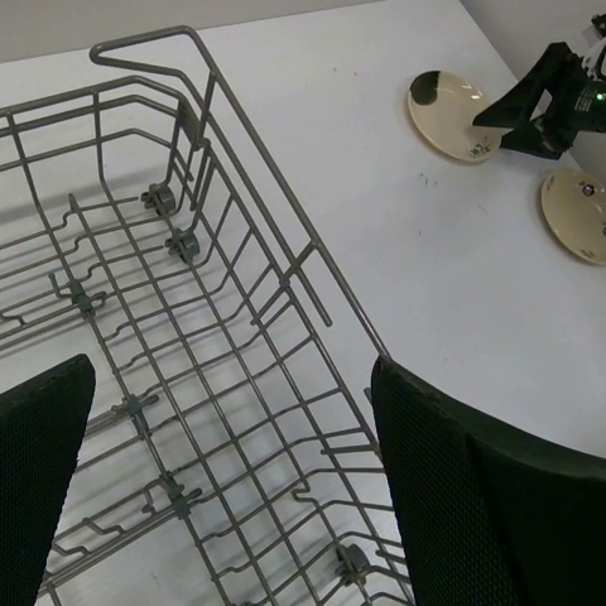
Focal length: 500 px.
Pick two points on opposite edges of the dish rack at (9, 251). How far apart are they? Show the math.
Real span ≈ 37.5 cm
Edge pixels: (89, 86), (138, 568)
Apparent span = √((138 - 89)² + (568 - 86)²) = 484 px
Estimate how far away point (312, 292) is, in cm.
29.9
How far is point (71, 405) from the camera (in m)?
0.131
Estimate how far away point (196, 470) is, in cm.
43.8
